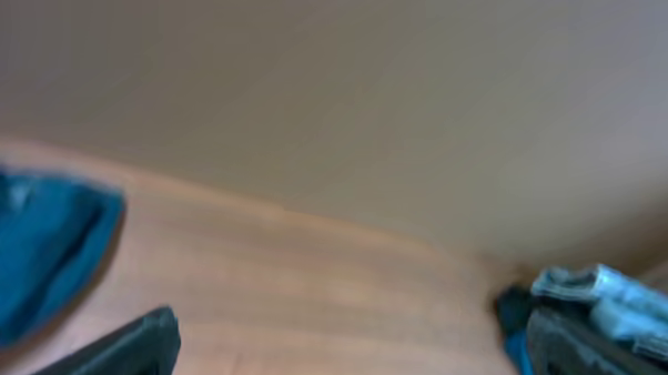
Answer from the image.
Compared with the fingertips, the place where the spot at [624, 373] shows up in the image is lower.
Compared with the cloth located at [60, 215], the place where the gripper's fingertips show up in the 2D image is lower.
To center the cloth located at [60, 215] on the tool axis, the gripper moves 313 mm to the left and 111 mm down.
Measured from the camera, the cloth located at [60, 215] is 378 mm away.
